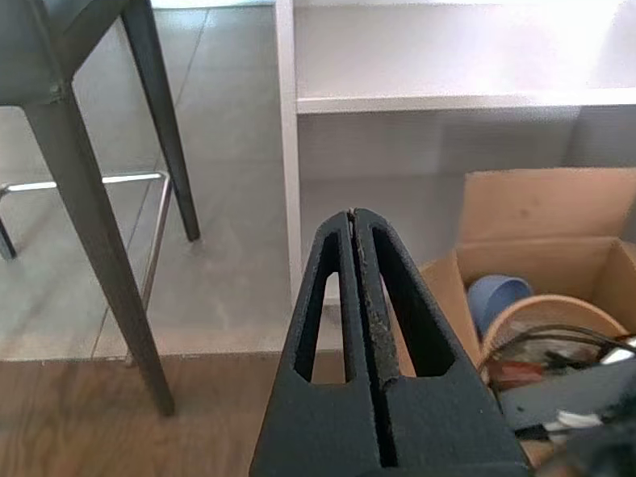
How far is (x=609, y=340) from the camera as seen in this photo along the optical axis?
0.688 meters

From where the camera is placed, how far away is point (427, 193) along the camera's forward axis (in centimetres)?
102.6

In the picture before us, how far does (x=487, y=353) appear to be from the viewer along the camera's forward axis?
2.118 ft

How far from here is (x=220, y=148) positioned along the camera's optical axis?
1.385 m

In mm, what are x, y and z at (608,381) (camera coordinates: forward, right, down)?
(581, 325, 160)

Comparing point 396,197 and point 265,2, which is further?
point 265,2

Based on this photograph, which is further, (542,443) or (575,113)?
(575,113)

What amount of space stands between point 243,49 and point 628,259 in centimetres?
151.2

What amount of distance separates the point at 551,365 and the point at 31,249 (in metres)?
1.022

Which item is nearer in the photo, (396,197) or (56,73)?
(56,73)

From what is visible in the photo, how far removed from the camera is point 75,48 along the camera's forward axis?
50.9 centimetres

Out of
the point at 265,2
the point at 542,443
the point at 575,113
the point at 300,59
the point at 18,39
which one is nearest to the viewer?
the point at 18,39

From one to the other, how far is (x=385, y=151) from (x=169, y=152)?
0.421m

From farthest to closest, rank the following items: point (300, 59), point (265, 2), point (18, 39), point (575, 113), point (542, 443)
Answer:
point (265, 2)
point (575, 113)
point (300, 59)
point (542, 443)
point (18, 39)

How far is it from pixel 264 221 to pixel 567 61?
68.2cm

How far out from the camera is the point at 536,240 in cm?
76.1

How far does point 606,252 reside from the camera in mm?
779

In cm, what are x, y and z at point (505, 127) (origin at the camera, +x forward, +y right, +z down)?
(101.4, 36.5, -21.5)

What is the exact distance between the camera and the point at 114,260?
60.5cm

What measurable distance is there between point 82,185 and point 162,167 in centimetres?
81.4

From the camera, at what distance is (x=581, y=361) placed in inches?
27.51

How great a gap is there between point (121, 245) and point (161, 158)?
2.620 ft

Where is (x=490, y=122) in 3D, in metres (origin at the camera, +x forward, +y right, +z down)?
(1.006, 0.332, -0.224)
